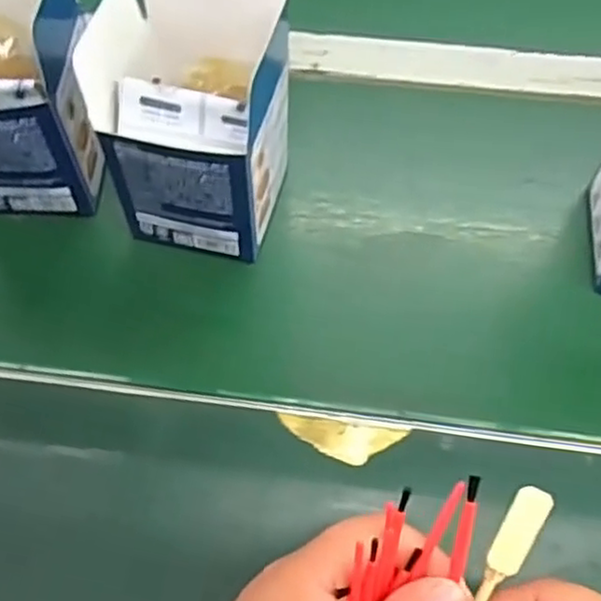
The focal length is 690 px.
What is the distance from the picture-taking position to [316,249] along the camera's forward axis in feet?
1.47

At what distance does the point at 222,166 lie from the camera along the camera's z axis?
358 mm

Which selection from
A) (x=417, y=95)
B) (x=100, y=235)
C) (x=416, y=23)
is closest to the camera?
(x=100, y=235)

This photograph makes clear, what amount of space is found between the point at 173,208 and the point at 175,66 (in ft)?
0.26

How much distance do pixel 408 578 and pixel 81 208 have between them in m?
0.30

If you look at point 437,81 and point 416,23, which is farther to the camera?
point 416,23

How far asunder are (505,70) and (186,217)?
0.26m

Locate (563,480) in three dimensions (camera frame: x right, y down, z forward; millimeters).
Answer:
(135, 93, 352)

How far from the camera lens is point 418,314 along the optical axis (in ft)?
1.50

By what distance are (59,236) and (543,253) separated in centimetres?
31.4

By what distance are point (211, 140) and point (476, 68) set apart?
0.23m

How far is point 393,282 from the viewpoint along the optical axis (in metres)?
0.45

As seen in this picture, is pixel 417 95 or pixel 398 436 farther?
pixel 417 95

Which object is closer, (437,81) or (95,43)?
(95,43)

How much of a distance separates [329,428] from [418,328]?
0.414 ft

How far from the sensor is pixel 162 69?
0.40m

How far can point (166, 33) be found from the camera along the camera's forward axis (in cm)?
39.1

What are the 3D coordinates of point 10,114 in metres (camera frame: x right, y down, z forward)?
(-0.155, -0.098, 0.374)

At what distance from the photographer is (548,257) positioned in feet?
1.43

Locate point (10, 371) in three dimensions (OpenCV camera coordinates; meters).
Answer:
(-0.178, 0.045, 0.414)

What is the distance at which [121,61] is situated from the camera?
374 millimetres

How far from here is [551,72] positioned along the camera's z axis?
50.6 centimetres

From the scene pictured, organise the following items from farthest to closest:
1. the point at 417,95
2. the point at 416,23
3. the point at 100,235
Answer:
the point at 416,23
the point at 417,95
the point at 100,235
